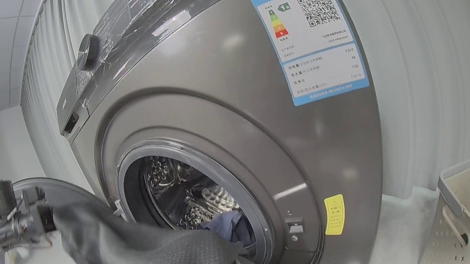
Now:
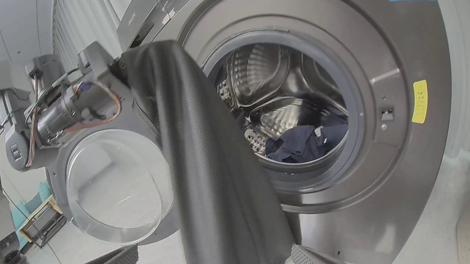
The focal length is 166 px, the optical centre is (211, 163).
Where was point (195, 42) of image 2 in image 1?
[112, 142]
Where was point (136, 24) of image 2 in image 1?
[67, 111]
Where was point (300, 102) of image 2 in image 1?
hidden
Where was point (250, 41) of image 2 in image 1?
[153, 153]
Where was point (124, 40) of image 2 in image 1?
[60, 120]
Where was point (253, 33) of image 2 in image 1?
[154, 146]
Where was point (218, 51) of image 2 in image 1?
[129, 156]
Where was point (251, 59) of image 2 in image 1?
hidden
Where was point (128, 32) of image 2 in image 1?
[63, 115]
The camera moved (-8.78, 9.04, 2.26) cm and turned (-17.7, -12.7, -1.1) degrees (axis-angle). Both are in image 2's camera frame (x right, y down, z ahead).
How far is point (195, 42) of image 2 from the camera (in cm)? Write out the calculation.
Match in image 1: (112, 142)
Lens distortion: too large to triangulate
Depth by eye: about 26.1 cm
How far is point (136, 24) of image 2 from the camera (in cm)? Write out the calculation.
Match in image 1: (67, 111)
Lens distortion: too large to triangulate
Depth by eye: about 27.6 cm
